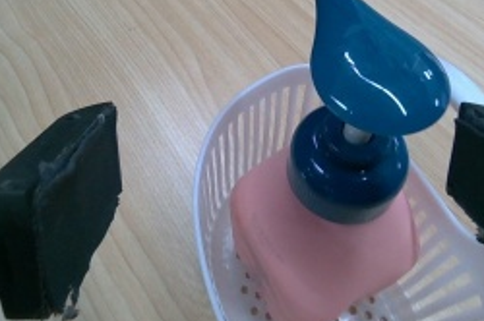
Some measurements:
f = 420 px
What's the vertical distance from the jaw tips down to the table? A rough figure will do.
about 15 centimetres

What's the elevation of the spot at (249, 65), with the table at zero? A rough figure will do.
about 0 centimetres

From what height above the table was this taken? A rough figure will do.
about 25 centimetres

